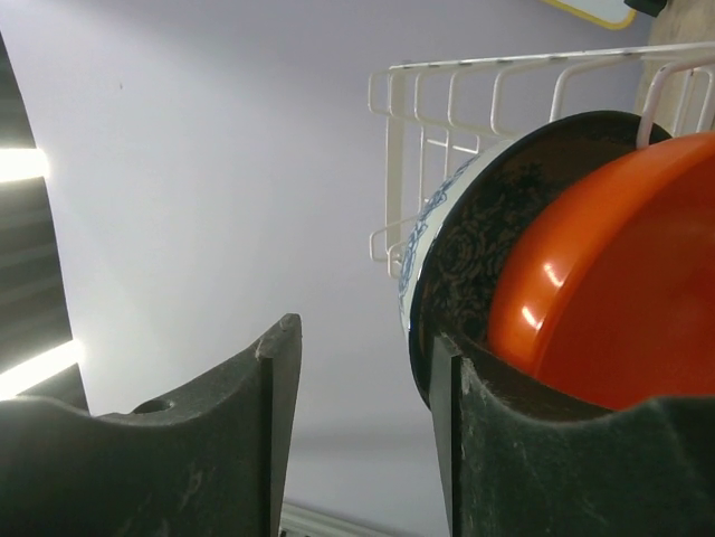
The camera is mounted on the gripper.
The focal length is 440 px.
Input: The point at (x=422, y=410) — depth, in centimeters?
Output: 67.2
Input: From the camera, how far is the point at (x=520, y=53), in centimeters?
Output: 48.3
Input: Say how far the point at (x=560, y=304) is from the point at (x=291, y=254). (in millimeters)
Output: 586
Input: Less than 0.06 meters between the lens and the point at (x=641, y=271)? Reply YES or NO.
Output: NO
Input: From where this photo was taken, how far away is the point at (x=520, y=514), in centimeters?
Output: 6.6
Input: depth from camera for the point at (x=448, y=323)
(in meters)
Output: 0.127
